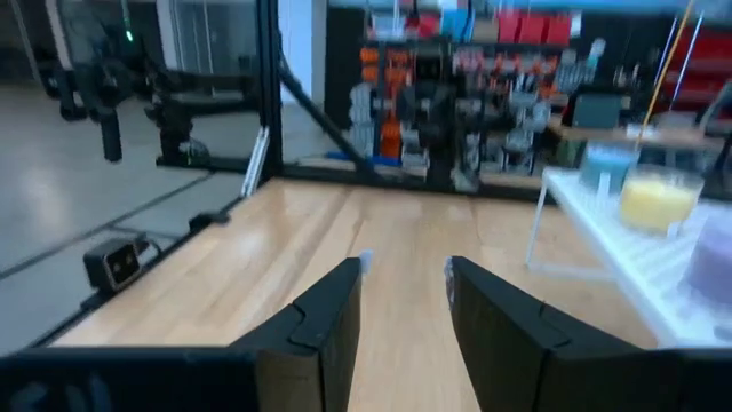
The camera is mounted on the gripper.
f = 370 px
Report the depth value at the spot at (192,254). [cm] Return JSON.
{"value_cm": 50}
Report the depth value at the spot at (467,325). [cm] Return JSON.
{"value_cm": 9}
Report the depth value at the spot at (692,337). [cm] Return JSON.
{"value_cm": 18}
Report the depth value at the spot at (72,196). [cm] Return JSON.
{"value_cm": 280}
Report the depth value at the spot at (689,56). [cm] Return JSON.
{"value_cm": 393}
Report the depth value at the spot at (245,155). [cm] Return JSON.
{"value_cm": 91}
